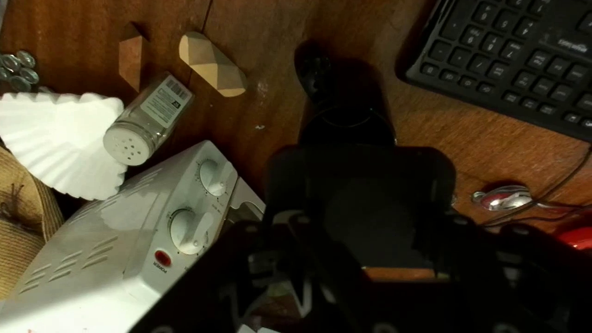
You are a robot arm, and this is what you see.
> Which one's nearer, the surface at (x=358, y=248) or the surface at (x=235, y=20)?
The surface at (x=358, y=248)
> Tell me how far into the scene the surface at (x=232, y=136) sits, measured from the camera. Answer in cm.
40.3cm
> Find the depth of the surface at (x=454, y=61). Answer in cm.
29.9cm
> So how far away from us is the surface at (x=90, y=241) in this picture? Answer in cm.
33.0cm
> How far from the camera would you say the surface at (x=464, y=225) is? Answer in cm.
12.3cm
> Based on this photo, what's the distance between the surface at (x=464, y=225) and the surface at (x=235, y=20)? Answer in cm.
27.9cm
